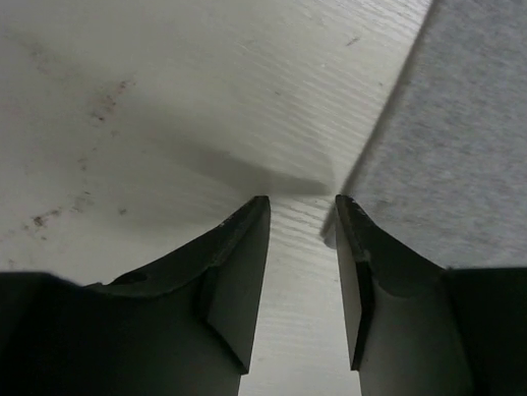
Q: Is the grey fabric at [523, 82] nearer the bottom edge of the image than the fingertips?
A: no
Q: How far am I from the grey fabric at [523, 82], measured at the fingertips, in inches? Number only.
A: 4.2
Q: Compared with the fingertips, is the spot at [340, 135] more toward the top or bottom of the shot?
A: top
